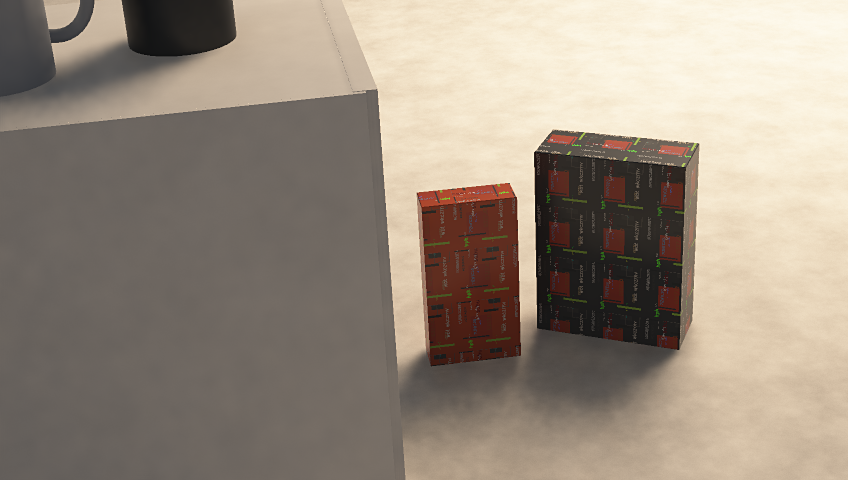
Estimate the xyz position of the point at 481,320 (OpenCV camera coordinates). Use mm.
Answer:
(60, 84, 1409)

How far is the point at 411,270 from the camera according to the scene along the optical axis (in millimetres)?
1625

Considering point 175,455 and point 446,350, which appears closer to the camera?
point 175,455

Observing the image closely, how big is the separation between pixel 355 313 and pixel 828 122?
122.1cm

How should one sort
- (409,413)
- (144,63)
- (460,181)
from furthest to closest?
1. (460,181)
2. (409,413)
3. (144,63)

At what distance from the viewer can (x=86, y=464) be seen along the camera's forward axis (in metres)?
0.978

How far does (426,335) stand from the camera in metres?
1.436

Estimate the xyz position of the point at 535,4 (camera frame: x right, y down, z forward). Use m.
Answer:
(0.214, -0.451, 2.590)

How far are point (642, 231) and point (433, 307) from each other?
22.8cm

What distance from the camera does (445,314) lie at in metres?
1.400

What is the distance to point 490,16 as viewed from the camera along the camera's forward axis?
2536 mm

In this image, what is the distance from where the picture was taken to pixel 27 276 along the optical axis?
90.8 cm

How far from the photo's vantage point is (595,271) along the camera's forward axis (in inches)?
56.12

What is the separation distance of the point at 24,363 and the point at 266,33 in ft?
0.986

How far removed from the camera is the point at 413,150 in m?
1.964

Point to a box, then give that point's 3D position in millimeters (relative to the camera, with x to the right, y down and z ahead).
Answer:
[470, 273], at (48, 34, 1383)

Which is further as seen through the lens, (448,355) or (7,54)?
(448,355)

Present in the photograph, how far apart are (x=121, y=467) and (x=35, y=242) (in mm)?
189
